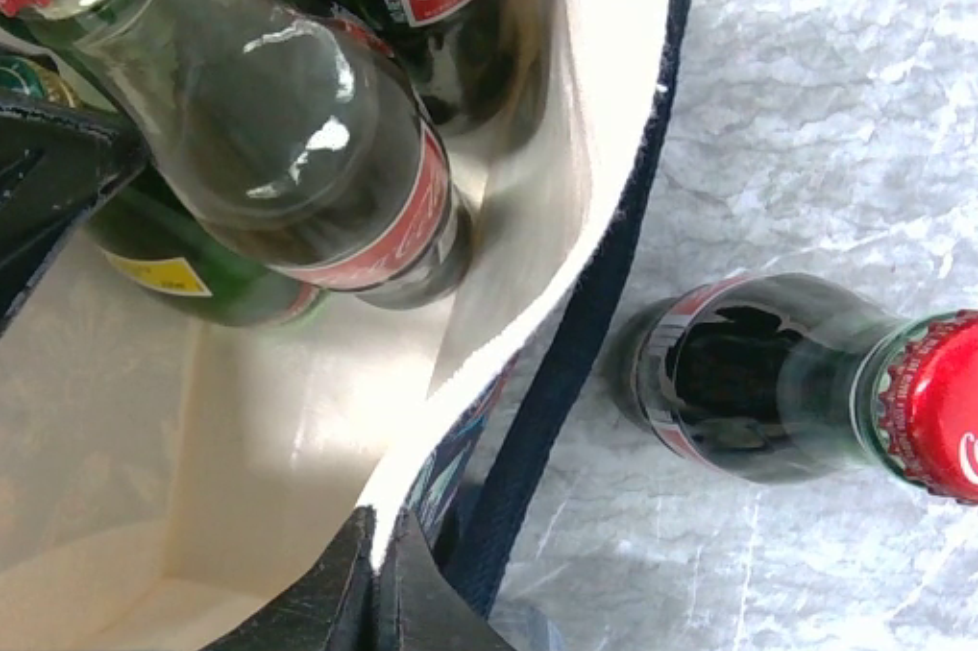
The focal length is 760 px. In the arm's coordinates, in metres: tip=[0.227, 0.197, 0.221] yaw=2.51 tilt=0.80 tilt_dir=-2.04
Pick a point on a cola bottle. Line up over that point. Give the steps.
Cola bottle: pixel (773, 379)
Going straight down, the gripper lands at: (478, 432)
Offset right in the picture: about 0.078 m
Offset up in the picture: about 0.029 m
Picture right, in the arm's axes = (cos(yaw), sin(yaw)) = (cos(2.51), sin(2.51)) = (-0.807, 0.590)
Picture up, in the arm's axes = (-sin(yaw), cos(yaw)) = (-0.590, -0.807)
Move = offset right * picture right + offset up * picture up = 0.078 * (-0.807, 0.590) + 0.029 * (-0.590, -0.807) = (-0.080, 0.023) m
Target = tip + move = (0.227, 0.197) + (-0.080, 0.023) = (0.147, 0.220) m
Distance to move = sqrt((-0.080)^2 + 0.023^2) = 0.083 m
Lined up to begin with (within 0.02 m)? 0.083 >= 0.02, so no
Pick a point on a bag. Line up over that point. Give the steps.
Bag: pixel (137, 471)
Going straight down, the gripper lands at: (478, 432)
Offset right in the picture: about -0.149 m
Offset up in the picture: about -0.016 m
Picture right, in the arm's axes = (cos(yaw), sin(yaw)) = (cos(2.51), sin(2.51)) = (-0.807, 0.590)
Picture up, in the arm's axes = (-sin(yaw), cos(yaw)) = (-0.590, -0.807)
Move = offset right * picture right + offset up * picture up = -0.149 * (-0.807, 0.590) + (-0.016) * (-0.590, -0.807) = (0.130, -0.075) m
Target = tip + move = (0.227, 0.197) + (0.130, -0.075) = (0.357, 0.122) m
Distance to move = sqrt(0.130^2 + (-0.075)^2) = 0.150 m
Lined up to begin with (within 0.02 m)? 0.150 >= 0.02, so no
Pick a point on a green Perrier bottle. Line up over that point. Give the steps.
Green Perrier bottle: pixel (141, 227)
Going straight down, the gripper lands at: (478, 432)
Offset right in the picture: about -0.093 m
Offset up in the picture: about 0.075 m
Picture right, in the arm's axes = (cos(yaw), sin(yaw)) = (cos(2.51), sin(2.51)) = (-0.807, 0.590)
Picture up, in the arm's axes = (-sin(yaw), cos(yaw)) = (-0.590, -0.807)
Move = offset right * picture right + offset up * picture up = -0.093 * (-0.807, 0.590) + 0.075 * (-0.590, -0.807) = (0.031, -0.115) m
Target = tip + move = (0.227, 0.197) + (0.031, -0.115) = (0.258, 0.082) m
Distance to move = sqrt(0.031^2 + (-0.115)^2) = 0.119 m
Lined up to begin with (within 0.02 m)? 0.119 >= 0.02, so no
